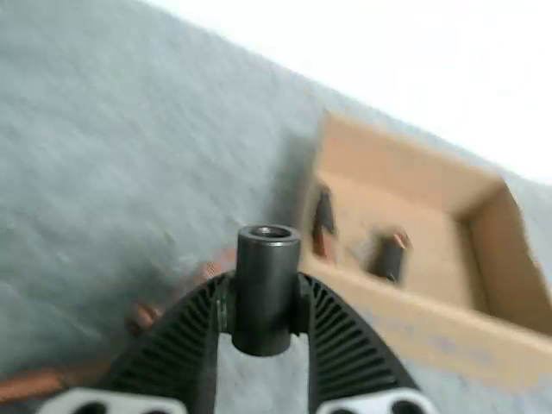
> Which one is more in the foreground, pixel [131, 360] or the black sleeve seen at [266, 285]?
Pixel [131, 360] is the nearer one.
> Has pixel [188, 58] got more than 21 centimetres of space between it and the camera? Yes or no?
yes
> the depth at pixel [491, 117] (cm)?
It's about 41.5 centimetres away.
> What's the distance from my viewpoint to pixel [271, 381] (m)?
It's about 0.195 metres away.
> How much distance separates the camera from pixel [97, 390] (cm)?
Estimated at 7.3 centimetres.
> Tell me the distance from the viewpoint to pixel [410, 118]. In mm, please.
Approximately 438 millimetres.
